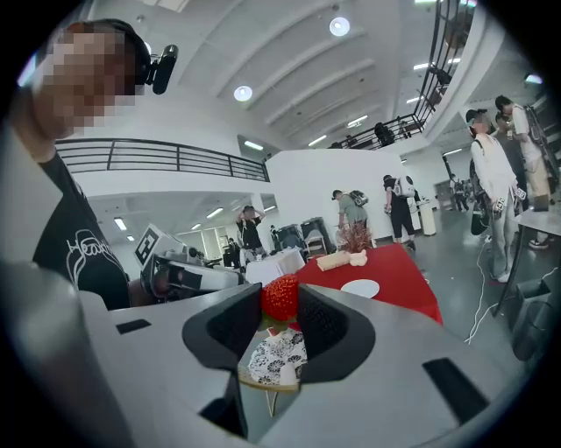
What's the 3D distance the point at (375, 131) to the plate at (360, 288)? (in millimetres)

Around 5687 mm.

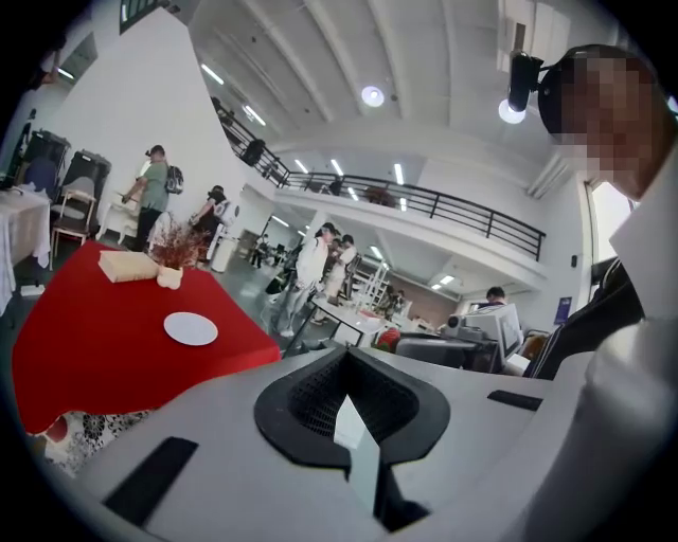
What's the 3D distance the point at (424, 302) to the point at (329, 327)? (in millimetres)

Around 4105 mm.

